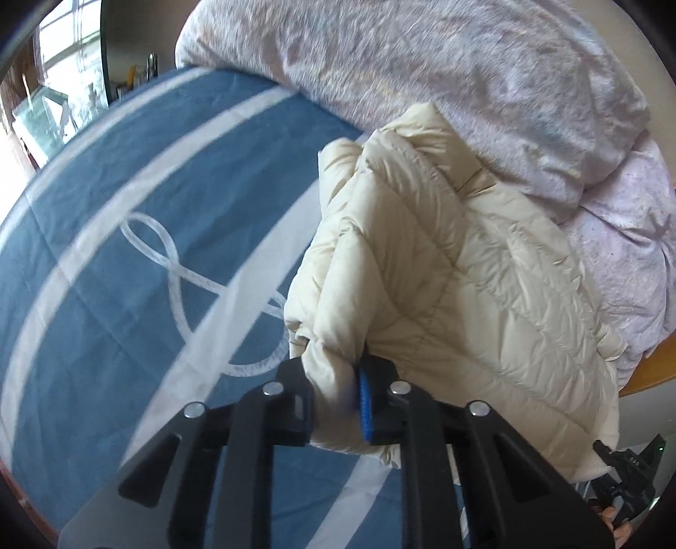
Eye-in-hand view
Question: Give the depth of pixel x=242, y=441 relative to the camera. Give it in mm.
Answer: 54 millimeters

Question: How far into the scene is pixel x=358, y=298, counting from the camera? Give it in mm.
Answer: 104 millimeters

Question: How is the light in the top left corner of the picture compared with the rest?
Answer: Very bright and washed out.

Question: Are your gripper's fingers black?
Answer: Yes, your gripper's fingers are black.

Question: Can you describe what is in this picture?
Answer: Your black gripper is holding a cream quilted puffer garment over a blue sheet with white stripes, with a pale patterned duvet bunched up behind it and part of another gripper at the lower right.

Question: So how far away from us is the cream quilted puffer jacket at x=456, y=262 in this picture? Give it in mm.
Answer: 185 millimeters

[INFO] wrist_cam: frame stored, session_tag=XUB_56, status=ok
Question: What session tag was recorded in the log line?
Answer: The session tag recorded was XUB_56.

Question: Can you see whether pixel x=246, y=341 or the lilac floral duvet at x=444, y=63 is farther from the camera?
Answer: the lilac floral duvet at x=444, y=63

